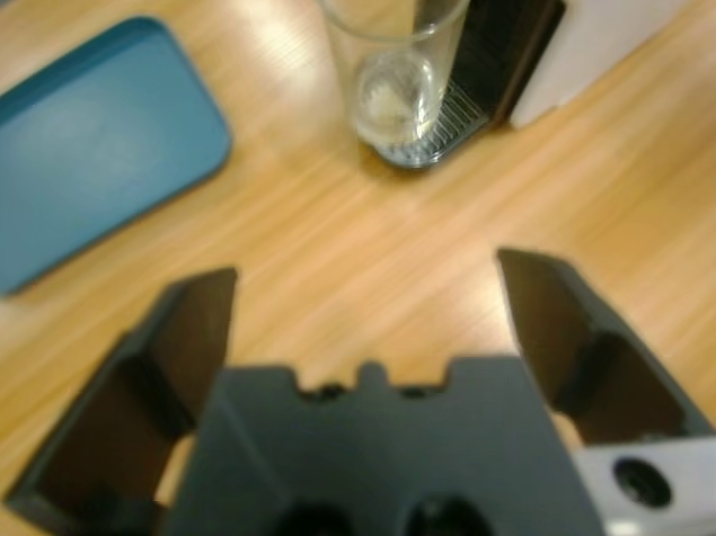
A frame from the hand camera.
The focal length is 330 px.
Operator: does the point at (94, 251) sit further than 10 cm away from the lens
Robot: yes
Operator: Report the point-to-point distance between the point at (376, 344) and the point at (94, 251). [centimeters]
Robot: 22.1
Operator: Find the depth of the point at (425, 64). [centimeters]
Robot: 17.3
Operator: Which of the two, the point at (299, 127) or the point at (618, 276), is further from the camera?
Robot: point at (299, 127)
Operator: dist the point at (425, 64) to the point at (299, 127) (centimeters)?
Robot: 12.3
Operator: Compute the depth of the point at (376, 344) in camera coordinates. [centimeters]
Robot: 22.6
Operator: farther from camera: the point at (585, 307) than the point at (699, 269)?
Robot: no
